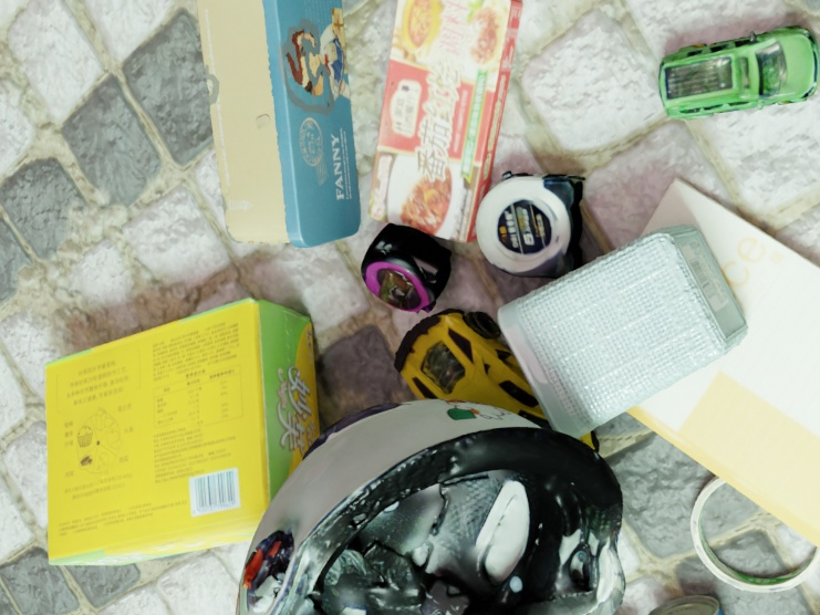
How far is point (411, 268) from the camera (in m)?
0.651
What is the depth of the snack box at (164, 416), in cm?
73.8
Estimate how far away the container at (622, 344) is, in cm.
59.9
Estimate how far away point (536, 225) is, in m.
0.628
